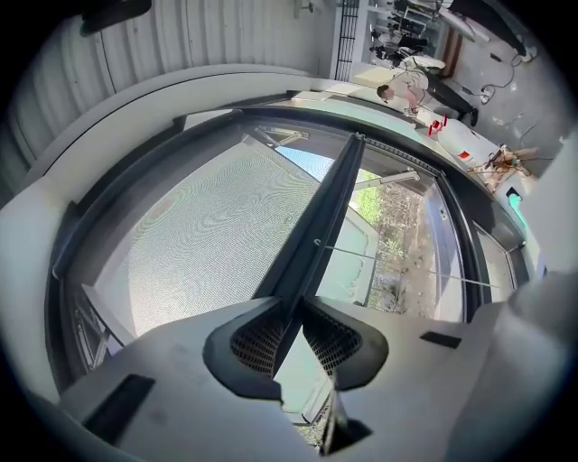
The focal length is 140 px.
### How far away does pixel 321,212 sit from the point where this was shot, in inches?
5.6

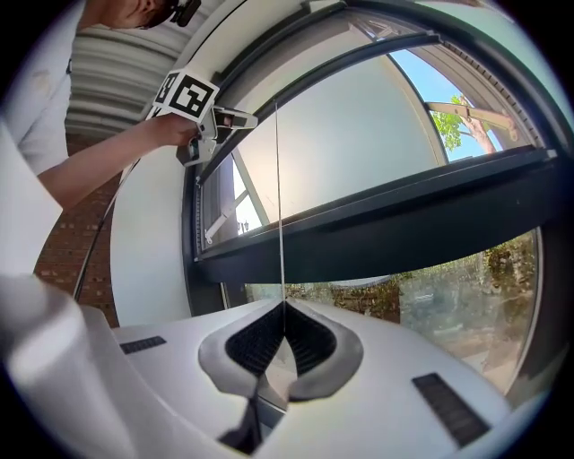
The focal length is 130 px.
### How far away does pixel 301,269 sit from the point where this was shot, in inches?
7.5

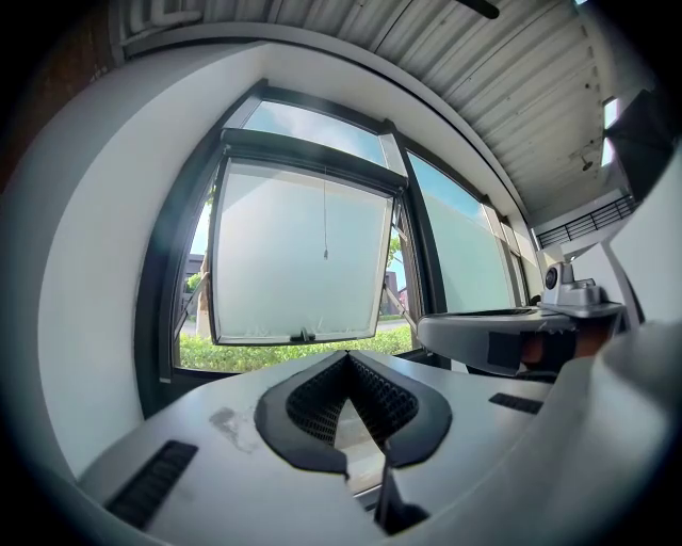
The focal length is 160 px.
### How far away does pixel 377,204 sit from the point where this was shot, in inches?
31.5

